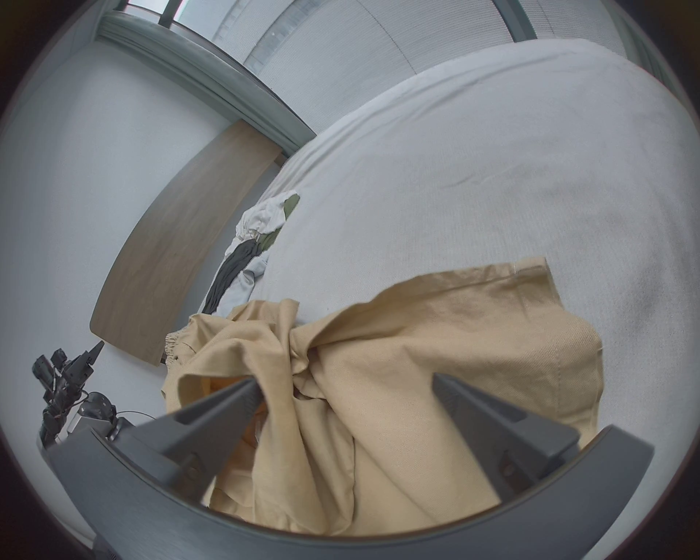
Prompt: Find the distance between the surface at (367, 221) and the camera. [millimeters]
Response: about 225 millimeters

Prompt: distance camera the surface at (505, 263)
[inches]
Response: about 3.9 inches

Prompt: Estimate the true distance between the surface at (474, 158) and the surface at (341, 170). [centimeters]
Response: about 27.7 centimeters

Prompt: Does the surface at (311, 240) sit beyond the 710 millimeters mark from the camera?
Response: no

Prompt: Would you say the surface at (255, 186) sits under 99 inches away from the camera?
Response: yes

